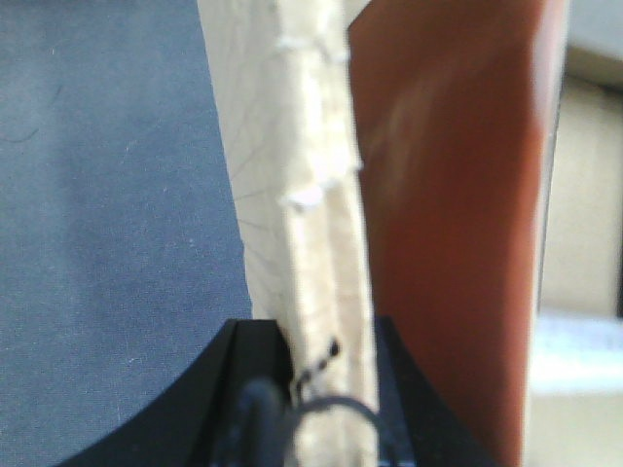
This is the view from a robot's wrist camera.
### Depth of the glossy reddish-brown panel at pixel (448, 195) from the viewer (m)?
It's roughly 0.129 m from the lens.

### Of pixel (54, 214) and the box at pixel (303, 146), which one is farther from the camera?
Pixel (54, 214), by depth.

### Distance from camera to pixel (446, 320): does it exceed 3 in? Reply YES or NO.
YES

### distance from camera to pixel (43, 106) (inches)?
Its depth is about 19.9 in.

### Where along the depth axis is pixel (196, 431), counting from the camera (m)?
Depth: 0.070 m.

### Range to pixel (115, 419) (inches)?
16.5 in or so.

